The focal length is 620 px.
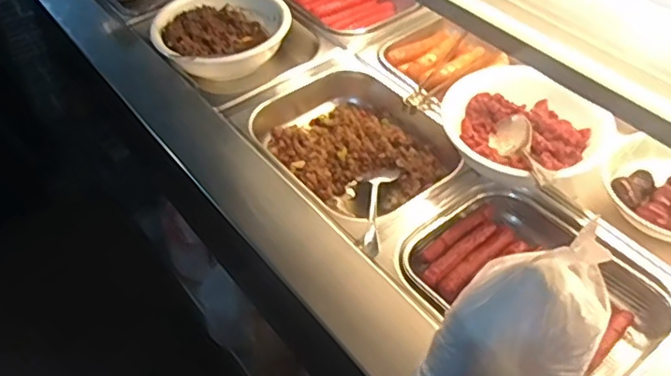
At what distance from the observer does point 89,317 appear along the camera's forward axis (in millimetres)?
1621

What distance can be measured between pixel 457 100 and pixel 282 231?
0.338 m

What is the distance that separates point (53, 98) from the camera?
2.075 m

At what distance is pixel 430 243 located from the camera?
2.680ft

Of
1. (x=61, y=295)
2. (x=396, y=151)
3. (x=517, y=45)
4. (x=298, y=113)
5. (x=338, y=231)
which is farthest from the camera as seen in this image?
(x=61, y=295)

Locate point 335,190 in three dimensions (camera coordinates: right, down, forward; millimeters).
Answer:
(0, 4, 937)

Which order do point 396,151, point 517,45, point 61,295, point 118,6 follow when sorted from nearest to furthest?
point 517,45, point 396,151, point 118,6, point 61,295

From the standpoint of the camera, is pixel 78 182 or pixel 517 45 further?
pixel 78 182

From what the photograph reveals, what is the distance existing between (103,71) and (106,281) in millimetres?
798

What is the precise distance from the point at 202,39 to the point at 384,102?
37.6cm

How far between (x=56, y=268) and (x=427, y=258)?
120.4cm

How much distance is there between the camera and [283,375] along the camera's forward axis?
128.9 cm

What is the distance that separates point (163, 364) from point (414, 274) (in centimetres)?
111.1

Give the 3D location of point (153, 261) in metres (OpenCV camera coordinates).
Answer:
(-0.512, 0.207, 1.724)

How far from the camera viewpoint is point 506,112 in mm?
917

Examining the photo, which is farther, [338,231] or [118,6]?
[118,6]

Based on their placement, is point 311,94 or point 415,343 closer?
point 415,343

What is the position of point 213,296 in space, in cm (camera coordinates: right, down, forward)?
(-27.4, 24.3, 138.2)

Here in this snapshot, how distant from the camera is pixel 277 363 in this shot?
1.297 m

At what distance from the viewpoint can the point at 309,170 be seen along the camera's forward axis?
944 mm

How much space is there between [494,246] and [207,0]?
0.762 metres

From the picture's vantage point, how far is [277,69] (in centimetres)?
118.5

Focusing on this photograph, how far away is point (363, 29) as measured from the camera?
1133 mm
